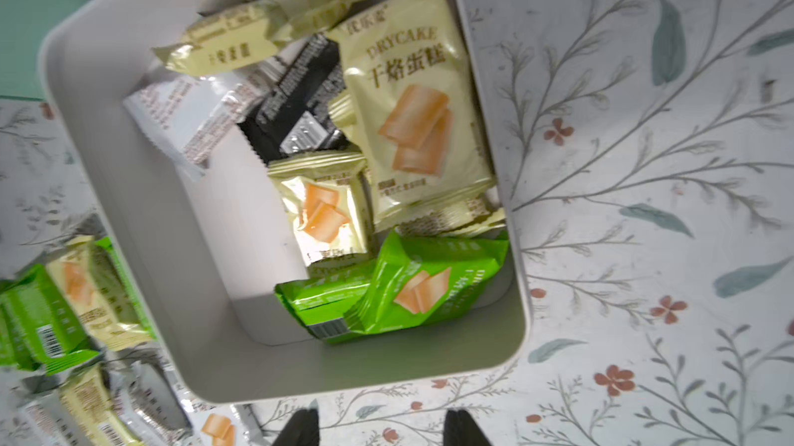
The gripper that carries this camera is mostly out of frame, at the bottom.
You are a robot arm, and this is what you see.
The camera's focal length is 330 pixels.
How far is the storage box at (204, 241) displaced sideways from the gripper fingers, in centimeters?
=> Left by 12.1 centimeters.
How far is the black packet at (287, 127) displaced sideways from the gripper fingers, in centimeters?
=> Left by 5.2 centimeters.
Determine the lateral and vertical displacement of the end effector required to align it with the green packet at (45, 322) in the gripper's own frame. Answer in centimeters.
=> Left by 27.1 centimeters, down by 8.8 centimeters.
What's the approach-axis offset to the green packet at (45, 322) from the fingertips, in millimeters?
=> About 144 millimeters.
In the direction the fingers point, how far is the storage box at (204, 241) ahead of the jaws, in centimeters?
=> About 13.4 centimeters.
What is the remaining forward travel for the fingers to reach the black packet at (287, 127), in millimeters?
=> About 116 millimeters.
